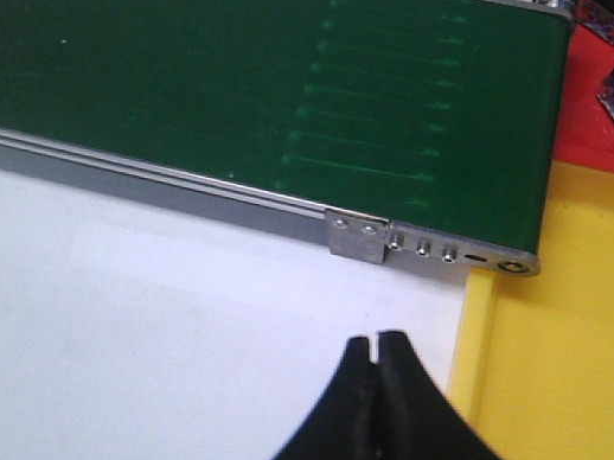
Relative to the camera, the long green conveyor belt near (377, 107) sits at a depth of 0.321 meters.
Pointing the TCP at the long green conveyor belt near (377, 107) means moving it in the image up.
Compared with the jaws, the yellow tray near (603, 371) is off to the right.
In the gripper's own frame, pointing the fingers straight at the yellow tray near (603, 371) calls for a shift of 0.129 meters right and 0.129 meters down.
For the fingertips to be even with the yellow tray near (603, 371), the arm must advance 0.190 meters.
